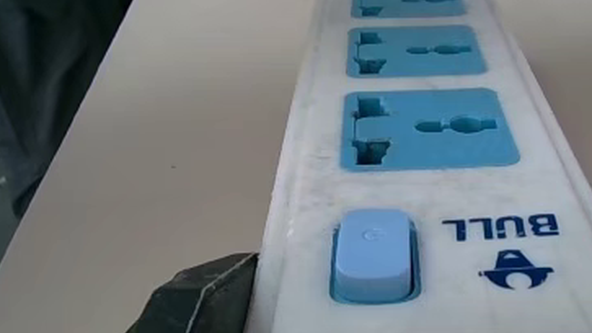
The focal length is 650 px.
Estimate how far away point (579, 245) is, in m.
0.09
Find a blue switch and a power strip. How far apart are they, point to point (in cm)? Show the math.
Blue switch: pixel (375, 268), depth ≈ 8.5 cm
Power strip: pixel (449, 306), depth ≈ 8.4 cm
Offset across the image ≈ 1.1 cm
Depth offset = 8.5 − 8.4 = 0.1 cm
Distance = √(offset across the image² + depth offset²) = √(1.1² + 0.1²) = 1.1 cm
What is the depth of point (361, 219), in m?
0.09
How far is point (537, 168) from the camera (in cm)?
11.0
